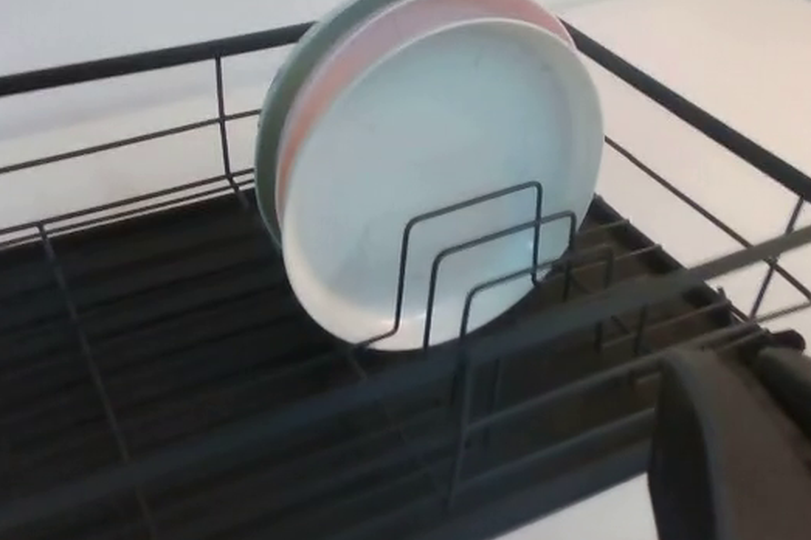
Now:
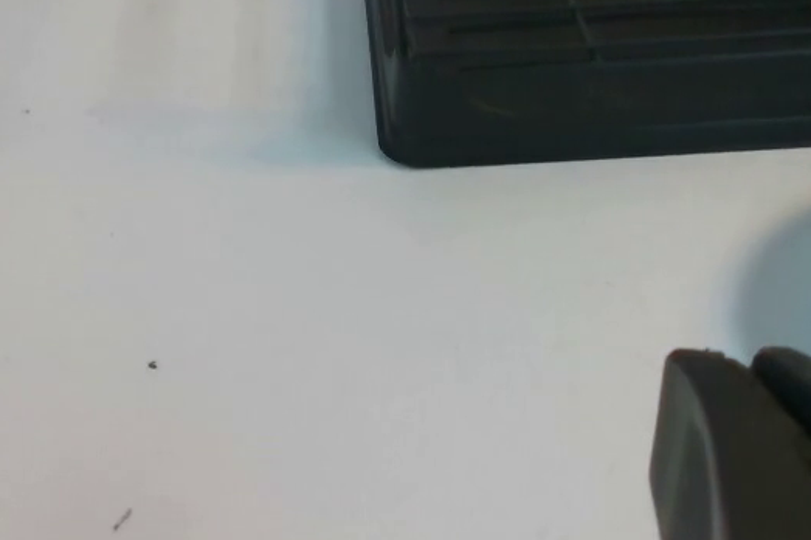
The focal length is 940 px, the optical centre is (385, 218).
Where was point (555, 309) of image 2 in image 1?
out of view
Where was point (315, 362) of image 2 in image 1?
out of view
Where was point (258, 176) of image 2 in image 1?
out of view
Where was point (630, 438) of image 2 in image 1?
out of view
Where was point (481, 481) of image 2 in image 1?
out of view
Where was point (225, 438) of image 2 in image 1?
out of view
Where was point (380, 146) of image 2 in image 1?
out of view
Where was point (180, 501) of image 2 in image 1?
out of view
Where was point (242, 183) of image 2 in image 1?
out of view
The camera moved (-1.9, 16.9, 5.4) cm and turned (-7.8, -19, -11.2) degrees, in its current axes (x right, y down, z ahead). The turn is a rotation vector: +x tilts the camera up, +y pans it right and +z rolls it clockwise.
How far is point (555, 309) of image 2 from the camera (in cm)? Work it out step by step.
Same point in image 1: out of view, so can't triangulate
Estimated depth ≈ 33.2 cm
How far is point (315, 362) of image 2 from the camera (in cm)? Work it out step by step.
Same point in image 1: out of view, so can't triangulate
Estimated depth ≈ 32.4 cm
